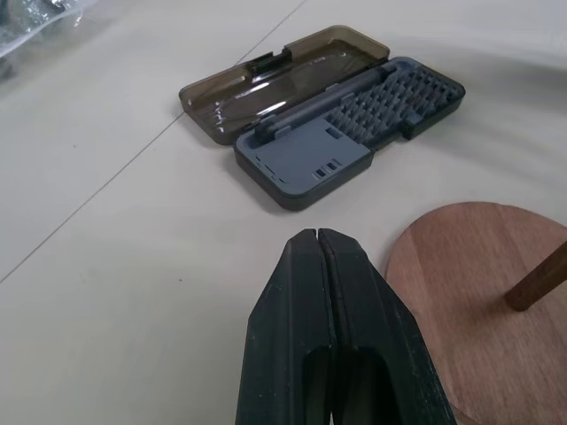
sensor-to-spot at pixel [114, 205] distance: 26 cm.
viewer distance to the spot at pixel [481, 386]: 17 cm.
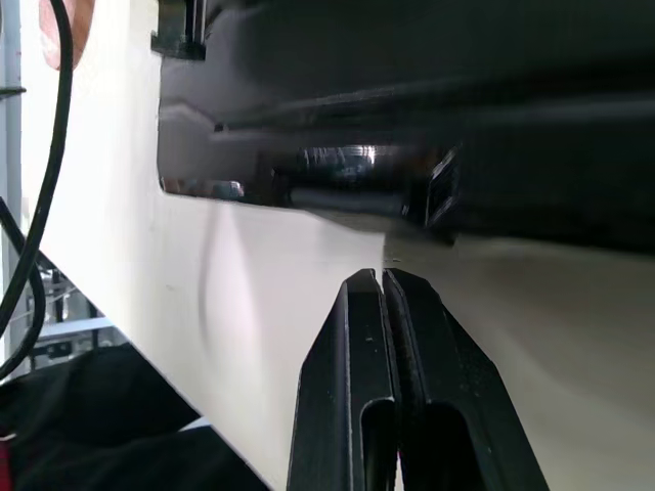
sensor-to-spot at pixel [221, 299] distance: 17 cm.
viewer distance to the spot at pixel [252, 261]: 15 cm.
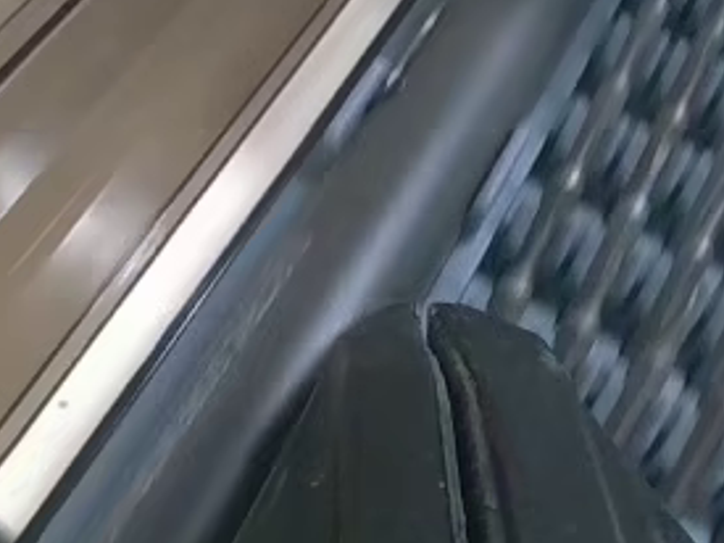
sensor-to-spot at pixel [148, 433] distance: 10 cm.
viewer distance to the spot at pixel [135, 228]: 14 cm.
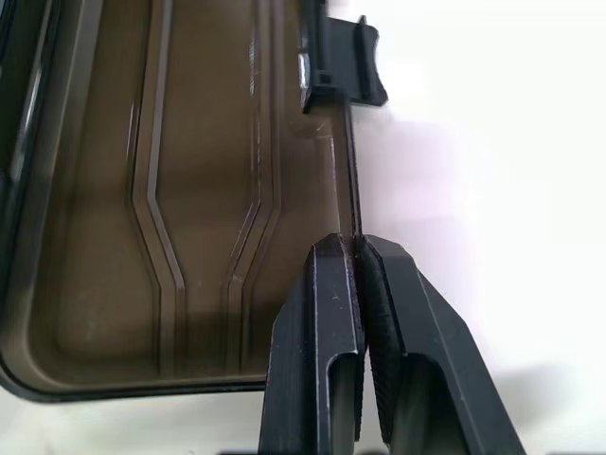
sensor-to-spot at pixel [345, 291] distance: 7 cm.
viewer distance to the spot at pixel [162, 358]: 9 cm.
